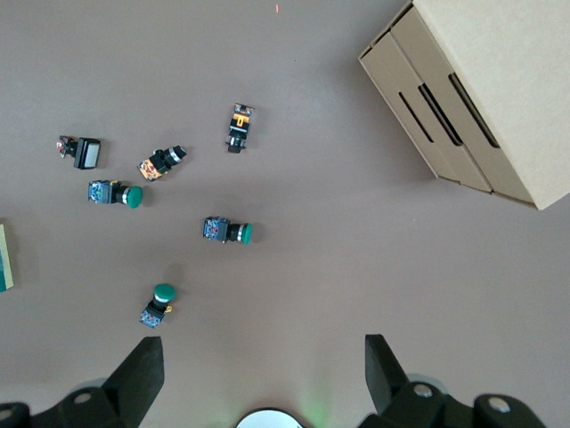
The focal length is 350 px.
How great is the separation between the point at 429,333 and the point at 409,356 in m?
0.061

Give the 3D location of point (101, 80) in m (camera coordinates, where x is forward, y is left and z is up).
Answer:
(0.555, 0.302, 0.219)

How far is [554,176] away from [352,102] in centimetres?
31.2

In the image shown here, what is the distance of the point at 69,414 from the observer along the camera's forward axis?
96mm

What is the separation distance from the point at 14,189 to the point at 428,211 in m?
0.728

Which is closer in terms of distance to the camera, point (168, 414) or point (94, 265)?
point (94, 265)

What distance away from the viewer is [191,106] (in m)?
0.565

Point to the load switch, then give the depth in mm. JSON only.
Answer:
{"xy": [4, 259], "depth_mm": 612}

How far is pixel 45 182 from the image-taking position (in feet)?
1.951

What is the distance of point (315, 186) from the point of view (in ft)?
1.957

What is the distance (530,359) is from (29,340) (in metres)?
0.987

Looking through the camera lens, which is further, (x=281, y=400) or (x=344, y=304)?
(x=281, y=400)

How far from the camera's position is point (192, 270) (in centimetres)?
63.4

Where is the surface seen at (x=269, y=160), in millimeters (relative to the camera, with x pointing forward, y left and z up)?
(586, 30, 92)

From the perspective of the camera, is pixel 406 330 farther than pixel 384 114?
Yes

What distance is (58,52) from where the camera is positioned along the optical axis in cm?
54.5

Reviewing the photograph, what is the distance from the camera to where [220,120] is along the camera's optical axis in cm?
57.0

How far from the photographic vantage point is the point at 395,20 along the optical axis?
0.358 m
